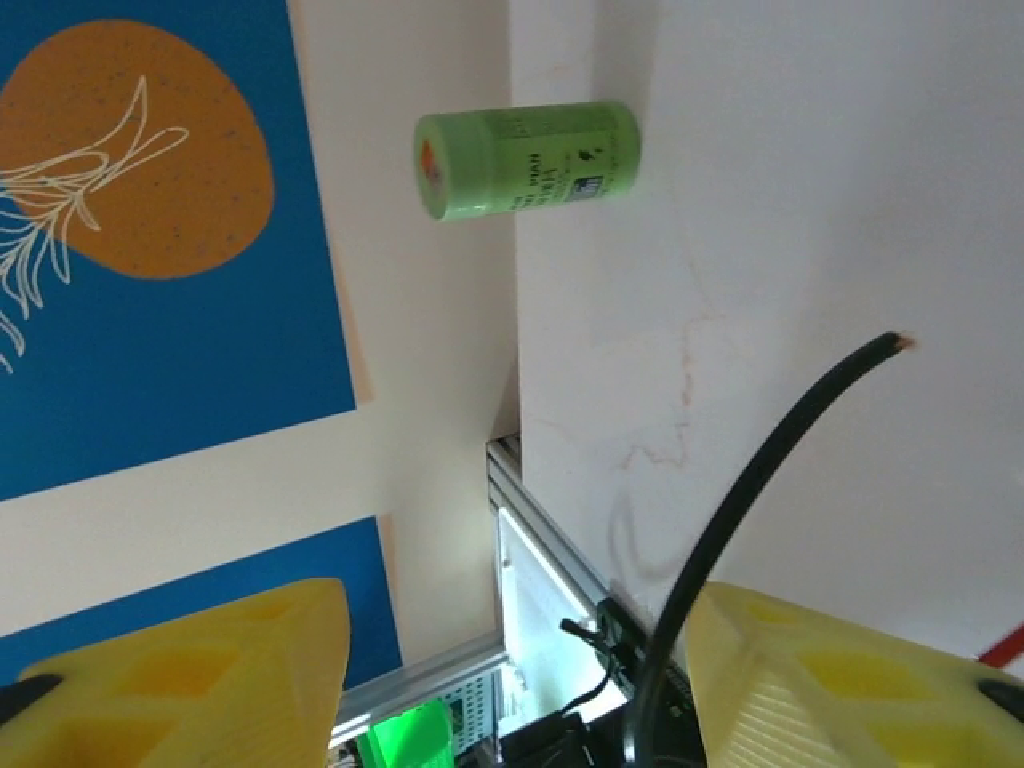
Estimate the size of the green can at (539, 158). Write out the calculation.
Actual size ~ 11.3 cm
Endpoints: (417, 169), (639, 150)
Size in pixels = sqrt((639 - 417)**2 + (169 - 150)**2) = 223 px
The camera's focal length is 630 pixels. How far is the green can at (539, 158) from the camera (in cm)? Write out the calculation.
Depth = focal length * actual size / size in pixels = 630 * 11.3 / 223 = 31.9 cm
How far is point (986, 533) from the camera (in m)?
0.211
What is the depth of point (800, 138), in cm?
23.8
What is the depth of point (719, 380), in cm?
31.3
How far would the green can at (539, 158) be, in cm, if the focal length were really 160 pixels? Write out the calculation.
Depth = focal length * actual size / size in pixels = 160 * 11.3 / 223 = 8.1 cm
